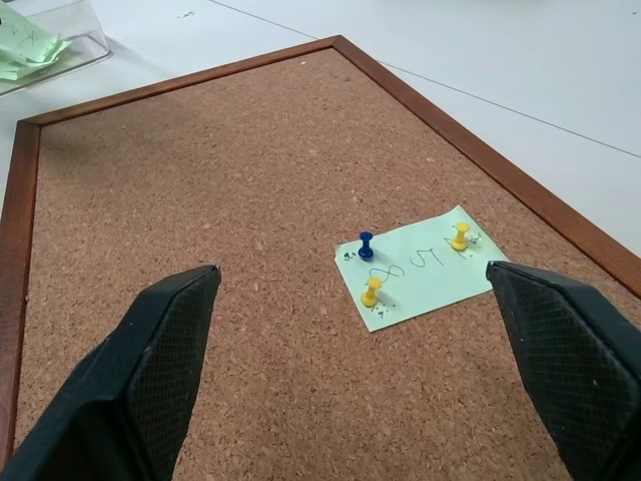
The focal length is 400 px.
Between pixel (139, 142) and the green note at (425, 266), the lens is nearest to the green note at (425, 266).
The distance between the lens and pixel (46, 114) is 12 inches.
When pixel (611, 434) and pixel (491, 159) are compared by camera distance, the farther is pixel (491, 159).
Between pixel (74, 181) and pixel (231, 249), the nearer to the camera turns out to be pixel (231, 249).
From the viewpoint of this photo, pixel (211, 295) is 4 inches away.
The estimated distance from the green note at (425, 266) to pixel (74, 181) is 9 inches.
